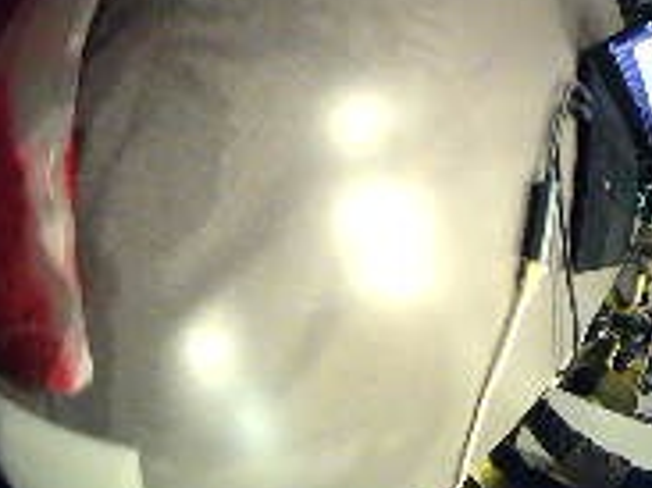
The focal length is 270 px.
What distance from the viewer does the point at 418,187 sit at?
4.83 inches

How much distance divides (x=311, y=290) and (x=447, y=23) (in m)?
0.159

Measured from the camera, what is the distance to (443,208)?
13.0 centimetres

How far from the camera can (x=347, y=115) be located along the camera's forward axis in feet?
0.345

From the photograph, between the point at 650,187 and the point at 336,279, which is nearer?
the point at 336,279

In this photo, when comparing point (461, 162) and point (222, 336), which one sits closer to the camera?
point (222, 336)

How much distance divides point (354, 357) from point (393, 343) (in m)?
0.023

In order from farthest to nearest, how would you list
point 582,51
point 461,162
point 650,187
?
point 650,187 > point 582,51 > point 461,162

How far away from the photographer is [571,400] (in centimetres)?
126.8

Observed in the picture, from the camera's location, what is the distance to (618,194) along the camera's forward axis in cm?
21.5

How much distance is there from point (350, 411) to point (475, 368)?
0.100 meters

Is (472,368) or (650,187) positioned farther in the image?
(650,187)

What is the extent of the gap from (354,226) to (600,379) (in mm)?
2636

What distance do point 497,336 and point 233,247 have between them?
186 millimetres

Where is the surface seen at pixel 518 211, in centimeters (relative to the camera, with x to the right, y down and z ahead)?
(13.5, -2.1, 15.5)

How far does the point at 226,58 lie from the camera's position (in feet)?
0.282

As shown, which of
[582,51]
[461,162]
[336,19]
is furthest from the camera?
[582,51]

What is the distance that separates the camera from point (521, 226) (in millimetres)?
159

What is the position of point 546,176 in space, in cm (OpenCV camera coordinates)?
(16.3, -5.0, 15.1)

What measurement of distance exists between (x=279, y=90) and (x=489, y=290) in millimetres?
169

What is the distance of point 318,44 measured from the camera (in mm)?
95

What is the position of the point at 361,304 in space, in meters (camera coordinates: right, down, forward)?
(0.015, 0.028, 0.123)

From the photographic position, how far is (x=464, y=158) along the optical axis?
130 millimetres
